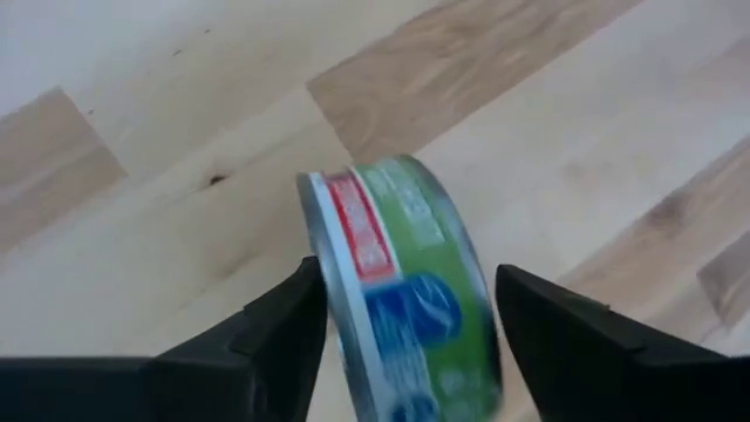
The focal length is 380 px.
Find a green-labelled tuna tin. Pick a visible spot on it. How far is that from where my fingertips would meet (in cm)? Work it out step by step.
Where the fingertips would meet: pixel (418, 279), depth ~ 10.9 cm
Green-labelled tuna tin: pixel (391, 245), depth ~ 8.2 cm
Forward = object depth - fingertip depth = 8.2 - 10.9 = -2.7 cm
Right of the fingertips ~ -0.8 cm
Down from the fingertips ~ -1.2 cm
Straight-line distance = sqrt(forward**2 + right**2 + down**2) = sqrt((-2.7)**2 + (-0.8)**2 + (-1.2)**2) = 3.1 cm
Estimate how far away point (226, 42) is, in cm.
14.6
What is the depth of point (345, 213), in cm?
8.5
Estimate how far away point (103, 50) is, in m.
0.138
